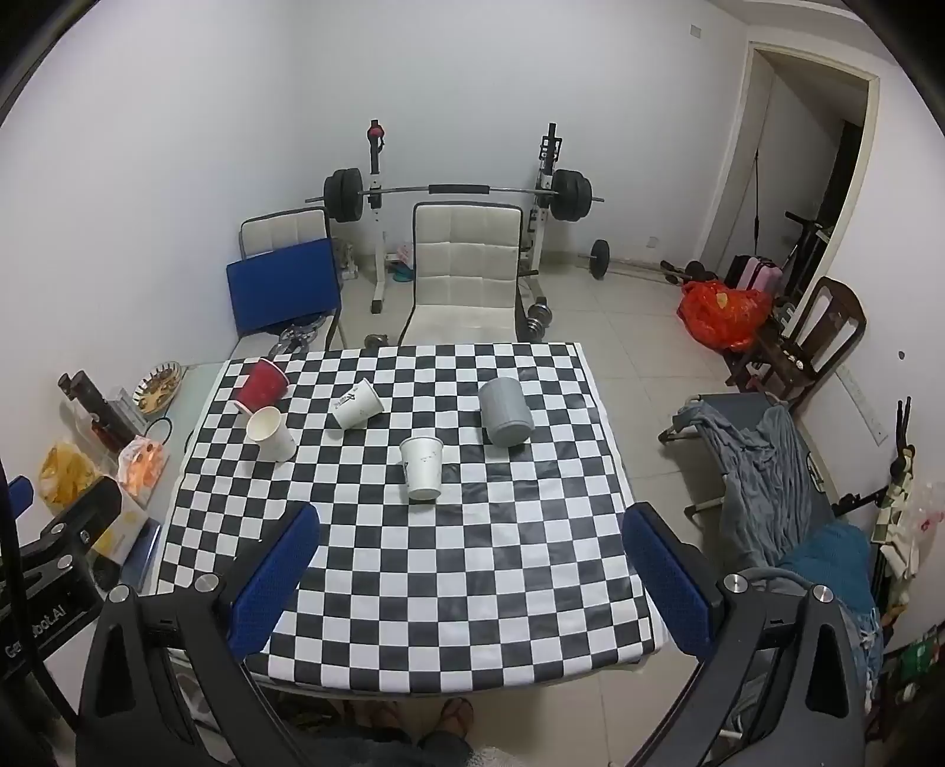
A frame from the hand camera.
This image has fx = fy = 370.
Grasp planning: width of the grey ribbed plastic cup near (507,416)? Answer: 83 millimeters.
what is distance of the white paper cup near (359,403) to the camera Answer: 636 millimeters.
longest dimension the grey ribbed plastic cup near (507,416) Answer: 123 millimeters.
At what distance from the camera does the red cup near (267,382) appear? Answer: 658 millimeters.
